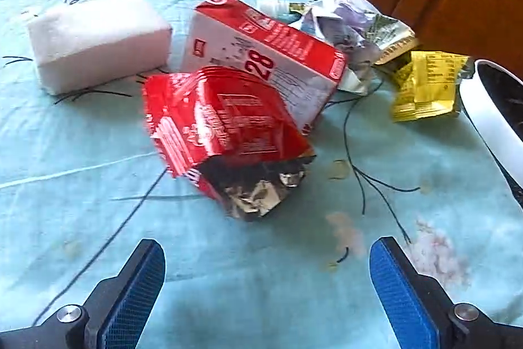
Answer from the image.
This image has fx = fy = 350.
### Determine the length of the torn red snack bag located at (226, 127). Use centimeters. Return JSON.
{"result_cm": 8.5}

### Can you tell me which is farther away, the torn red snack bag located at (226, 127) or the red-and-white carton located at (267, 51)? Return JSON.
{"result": "red-and-white carton"}

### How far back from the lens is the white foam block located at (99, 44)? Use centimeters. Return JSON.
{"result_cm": 17.1}

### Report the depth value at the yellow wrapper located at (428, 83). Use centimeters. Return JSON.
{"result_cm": 23.0}

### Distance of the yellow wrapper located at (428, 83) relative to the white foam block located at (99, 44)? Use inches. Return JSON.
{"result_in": 8.5}

